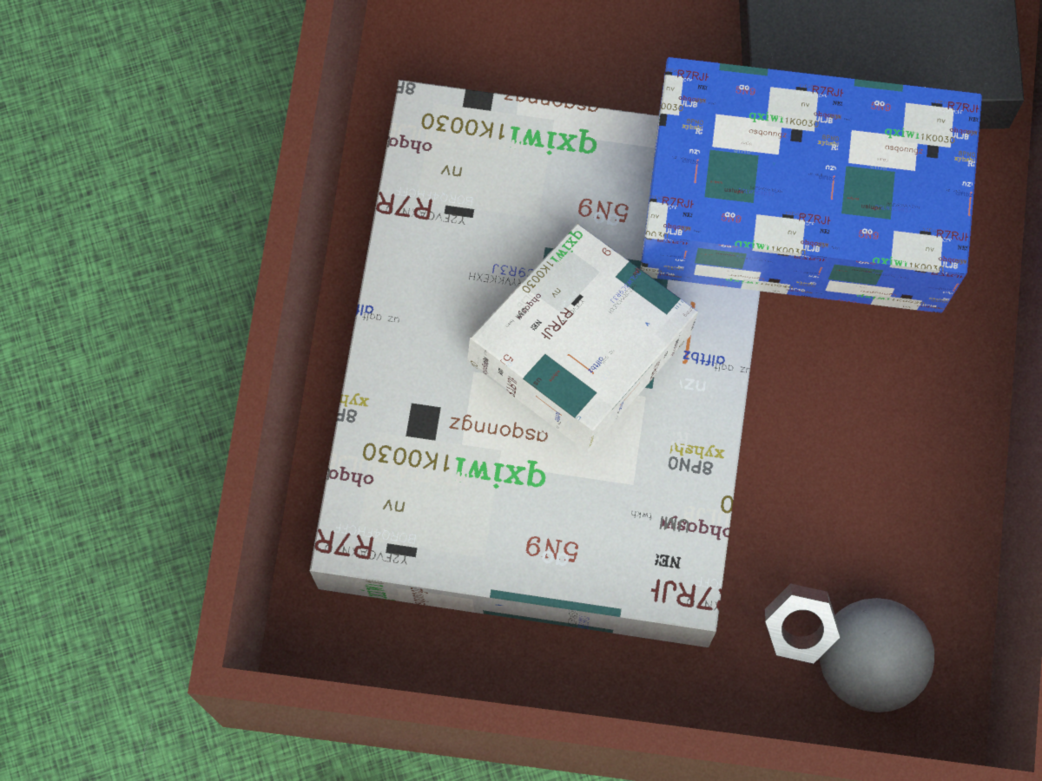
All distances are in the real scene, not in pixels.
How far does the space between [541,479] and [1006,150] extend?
1.071 feet

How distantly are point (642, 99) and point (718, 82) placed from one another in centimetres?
13.0

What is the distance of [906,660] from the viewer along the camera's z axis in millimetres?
1075

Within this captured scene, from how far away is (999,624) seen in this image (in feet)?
3.689

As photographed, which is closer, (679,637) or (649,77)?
(679,637)

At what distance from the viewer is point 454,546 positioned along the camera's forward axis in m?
1.096

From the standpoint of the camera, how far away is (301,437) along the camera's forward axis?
45.77 inches

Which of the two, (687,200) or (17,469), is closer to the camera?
(687,200)

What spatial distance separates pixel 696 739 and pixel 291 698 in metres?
0.186

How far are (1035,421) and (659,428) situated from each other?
18.7 centimetres

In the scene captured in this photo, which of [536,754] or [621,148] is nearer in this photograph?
[536,754]

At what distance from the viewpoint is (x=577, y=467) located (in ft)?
3.630

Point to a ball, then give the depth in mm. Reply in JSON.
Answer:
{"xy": [879, 656], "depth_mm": 1073}

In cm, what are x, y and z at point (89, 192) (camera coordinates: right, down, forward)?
(-23.6, -10.8, 120.4)

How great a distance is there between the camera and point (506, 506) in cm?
110.1

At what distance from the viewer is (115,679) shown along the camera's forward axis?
44.52 inches

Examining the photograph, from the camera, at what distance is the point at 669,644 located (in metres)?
1.132

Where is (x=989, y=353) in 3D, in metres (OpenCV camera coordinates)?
(0.250, -0.020, 1.174)
